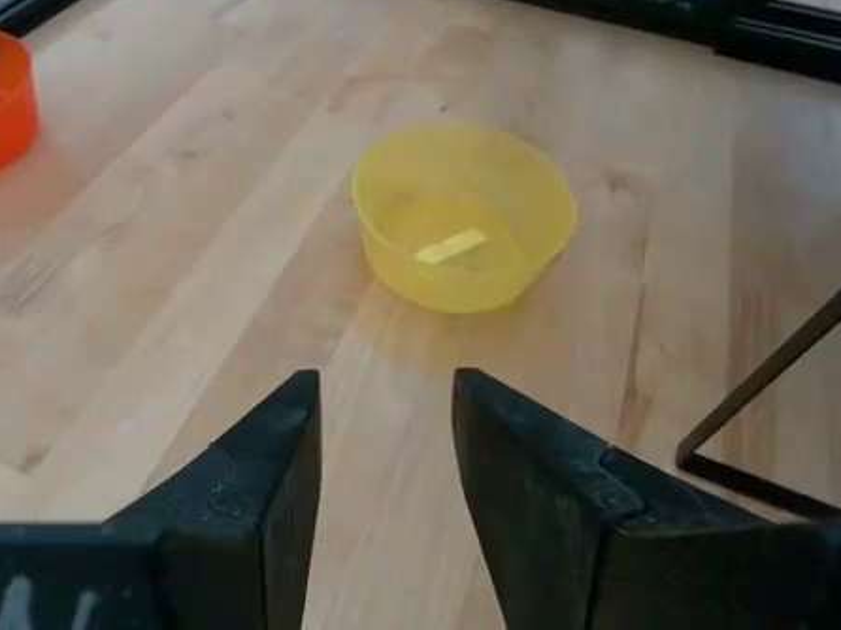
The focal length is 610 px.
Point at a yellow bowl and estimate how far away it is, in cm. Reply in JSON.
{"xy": [464, 202], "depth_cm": 37.4}
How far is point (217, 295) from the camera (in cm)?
32.9
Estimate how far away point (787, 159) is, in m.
0.422
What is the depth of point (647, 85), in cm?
47.4
